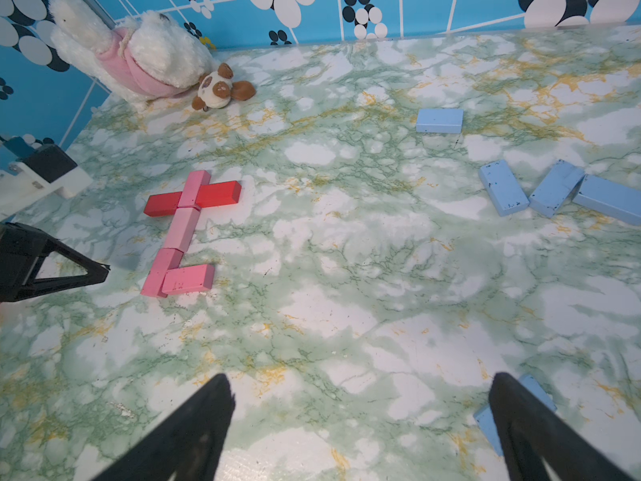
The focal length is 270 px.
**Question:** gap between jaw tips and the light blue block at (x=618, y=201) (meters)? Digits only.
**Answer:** 0.335

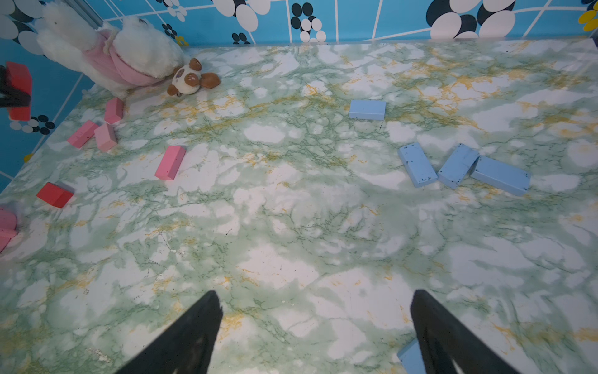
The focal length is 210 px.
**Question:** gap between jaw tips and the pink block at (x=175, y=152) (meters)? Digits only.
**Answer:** 0.396

